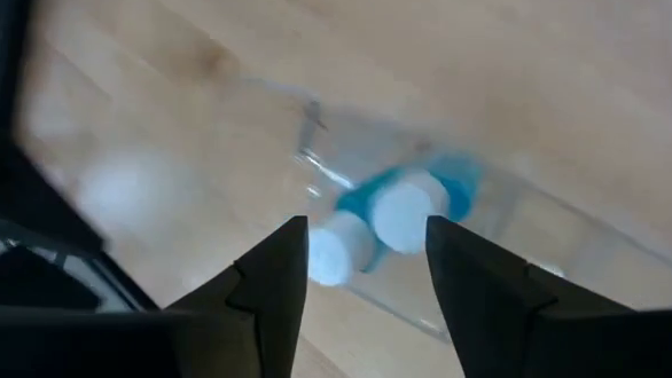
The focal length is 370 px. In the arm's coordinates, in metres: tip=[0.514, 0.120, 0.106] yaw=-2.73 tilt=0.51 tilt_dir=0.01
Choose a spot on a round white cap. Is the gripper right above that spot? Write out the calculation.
Round white cap: pixel (415, 199)
Spot straight below the gripper: (403, 207)
Error right in the picture ≈ 0.004 m
Error up in the picture ≈ 0.004 m
Picture right, in the arm's axes = (cos(yaw), sin(yaw)) = (cos(-2.73), sin(-2.73)) = (-0.916, -0.400)
Picture up, in the arm's axes = (-sin(yaw), cos(yaw)) = (0.400, -0.916)
Move = error right * picture right + error up * picture up = 0.004 * (-0.916, -0.400) + 0.004 * (0.400, -0.916) = (-0.002, -0.005) m
New position = tip + move = (0.514, 0.120) + (-0.002, -0.005) = (0.512, 0.115) m
Distance to move = sqrt((-0.002)^2 + (-0.005)^2) = 0.005 m
Lined up (within 0.02 m)? 0.005 < 0.02, so yes
